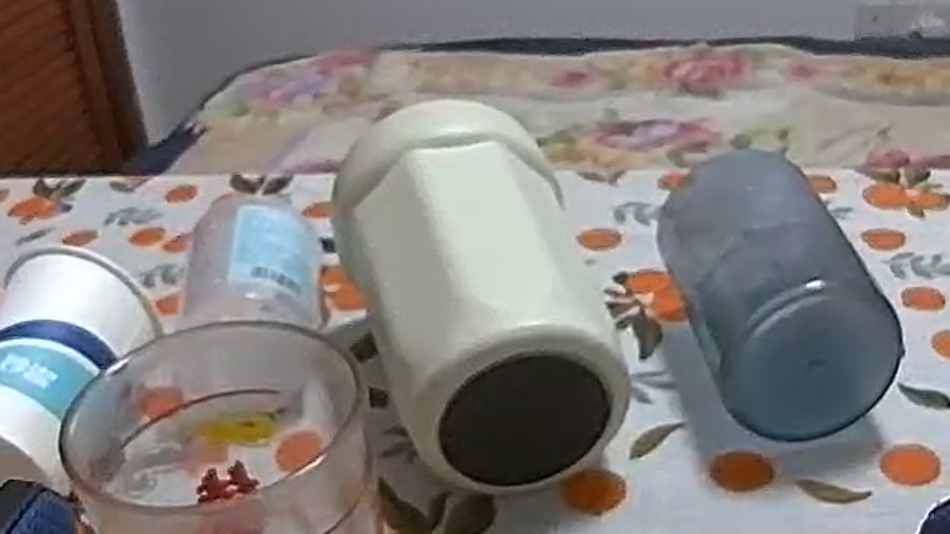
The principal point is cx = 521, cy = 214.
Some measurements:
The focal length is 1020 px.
Measured from the camera, what are the coordinates of the cream bottle along x right, y down, z forward? Please use centimeters. -> (-0.5, 3.2, 29.1)
